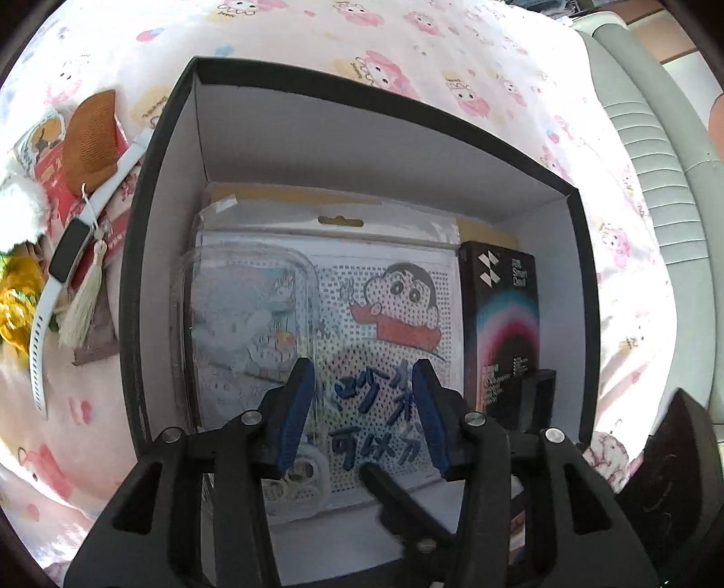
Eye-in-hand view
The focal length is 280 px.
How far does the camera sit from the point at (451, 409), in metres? 0.083
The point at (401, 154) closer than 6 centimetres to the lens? No.
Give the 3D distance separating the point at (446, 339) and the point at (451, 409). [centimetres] 8.7
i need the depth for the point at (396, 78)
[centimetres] 25.1
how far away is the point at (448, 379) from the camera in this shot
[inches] 6.5
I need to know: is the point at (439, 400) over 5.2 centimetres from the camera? Yes.
